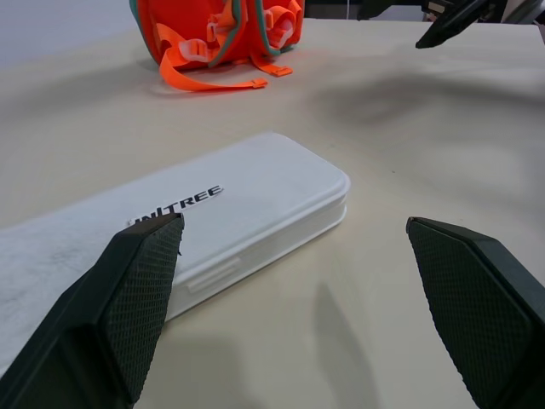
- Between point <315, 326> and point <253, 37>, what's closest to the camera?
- Point <315, 326>.
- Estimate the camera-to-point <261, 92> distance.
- 13.6 in.
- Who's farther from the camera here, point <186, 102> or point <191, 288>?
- Point <186, 102>.
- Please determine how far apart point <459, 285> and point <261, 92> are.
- 12.1 in.
